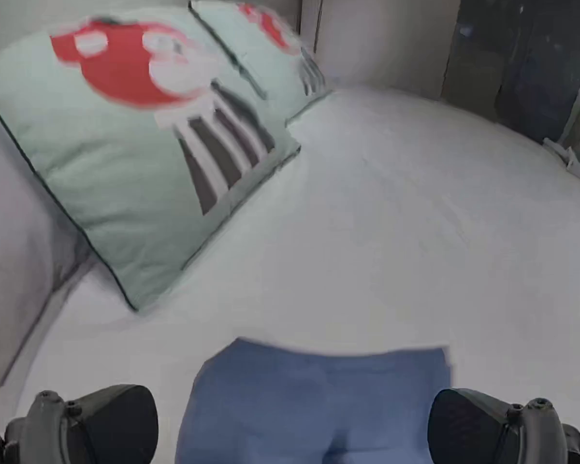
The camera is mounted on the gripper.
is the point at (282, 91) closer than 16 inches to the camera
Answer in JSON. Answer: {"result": false}
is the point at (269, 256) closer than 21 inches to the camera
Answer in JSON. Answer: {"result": true}
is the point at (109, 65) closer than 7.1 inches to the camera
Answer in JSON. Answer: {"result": false}
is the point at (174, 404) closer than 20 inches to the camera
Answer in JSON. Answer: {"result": true}
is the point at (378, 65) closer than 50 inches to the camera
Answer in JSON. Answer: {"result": false}
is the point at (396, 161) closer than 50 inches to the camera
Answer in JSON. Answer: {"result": true}
